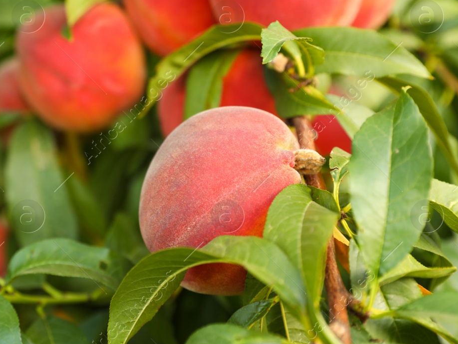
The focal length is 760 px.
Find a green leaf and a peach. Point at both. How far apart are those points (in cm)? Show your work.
Green leaf: at (390, 183), depth ≈ 26.7 cm
Peach: at (216, 186), depth ≈ 28.5 cm
Offset across the image ≈ 6.0 cm
Depth offset = 28.5 − 26.7 = 1.8 cm
Total distance = √(offset across the image² + depth offset²) = √(6.0² + 1.8²) = 6.3 cm
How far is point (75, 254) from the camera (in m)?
0.34
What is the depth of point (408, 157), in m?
0.27
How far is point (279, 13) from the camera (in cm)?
35.7
